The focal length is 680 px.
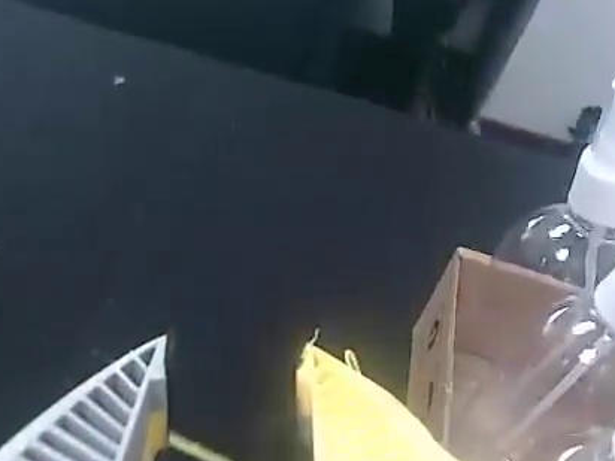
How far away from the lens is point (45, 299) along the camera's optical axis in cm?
28.0

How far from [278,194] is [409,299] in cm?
9.3

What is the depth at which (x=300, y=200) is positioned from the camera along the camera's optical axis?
1.232ft

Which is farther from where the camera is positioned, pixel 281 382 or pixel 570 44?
pixel 570 44

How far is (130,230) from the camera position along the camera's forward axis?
327 millimetres

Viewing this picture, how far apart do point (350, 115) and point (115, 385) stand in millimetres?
368

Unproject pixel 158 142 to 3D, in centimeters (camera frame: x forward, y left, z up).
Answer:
(38.6, 8.6, 5.1)

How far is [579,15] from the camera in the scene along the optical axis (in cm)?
167.5

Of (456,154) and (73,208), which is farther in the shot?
(456,154)

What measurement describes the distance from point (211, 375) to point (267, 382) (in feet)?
0.08

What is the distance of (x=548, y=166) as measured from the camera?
46.6cm

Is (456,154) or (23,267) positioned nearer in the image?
(23,267)

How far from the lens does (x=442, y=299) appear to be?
0.923ft

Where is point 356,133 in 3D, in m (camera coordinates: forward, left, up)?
(0.441, -0.031, 0.062)

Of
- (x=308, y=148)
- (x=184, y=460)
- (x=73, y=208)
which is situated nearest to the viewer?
(x=184, y=460)

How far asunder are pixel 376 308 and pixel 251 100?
18.2cm

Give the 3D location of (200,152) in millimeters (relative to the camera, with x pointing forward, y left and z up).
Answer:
(388, 61, 45)

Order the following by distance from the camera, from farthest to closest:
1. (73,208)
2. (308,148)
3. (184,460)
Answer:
(308,148) > (73,208) > (184,460)

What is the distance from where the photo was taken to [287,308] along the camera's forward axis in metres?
0.31

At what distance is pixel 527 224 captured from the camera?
0.823ft

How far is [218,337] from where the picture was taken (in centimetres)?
28.5

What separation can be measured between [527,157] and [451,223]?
0.11 metres

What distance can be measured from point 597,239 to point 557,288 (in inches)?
1.09
